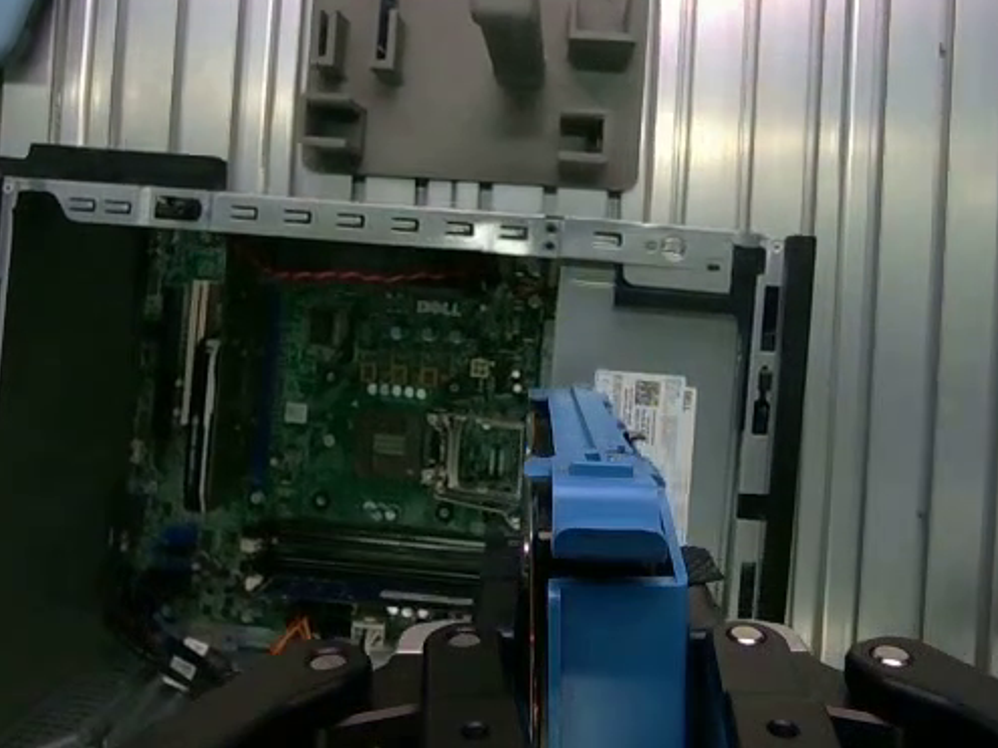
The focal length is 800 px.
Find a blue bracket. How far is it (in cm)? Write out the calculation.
Location: (617, 581)
Edges: (551, 575), (682, 565)
Apparent size = sqrt((682 - 551)**2 + (575 - 565)**2) = 131 px
Physical size ~ 2.0 cm
Depth = focal length * physical size / apparent size = 800 * 2.0 / 131 = 12.2 cm
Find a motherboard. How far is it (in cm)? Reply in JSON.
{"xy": [331, 430], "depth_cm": 47.8}
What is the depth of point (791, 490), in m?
0.317
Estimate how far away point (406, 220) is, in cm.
32.3
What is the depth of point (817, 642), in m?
0.486
